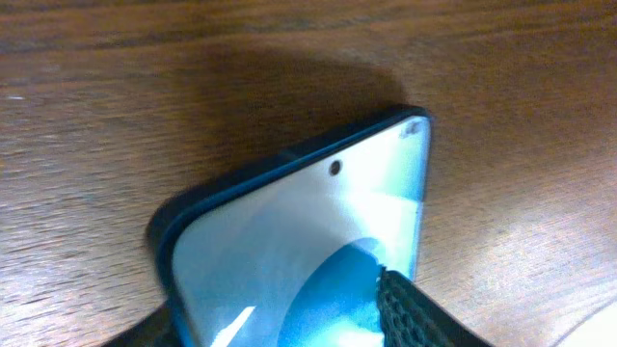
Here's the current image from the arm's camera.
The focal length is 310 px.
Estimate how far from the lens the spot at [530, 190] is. 5.0 in
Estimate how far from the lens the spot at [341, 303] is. 3.7 in
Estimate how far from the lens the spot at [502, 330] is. 6.8 in
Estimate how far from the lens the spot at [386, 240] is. 3.7 in
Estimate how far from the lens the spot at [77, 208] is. 2.9 in
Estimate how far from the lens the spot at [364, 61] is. 3.2 in
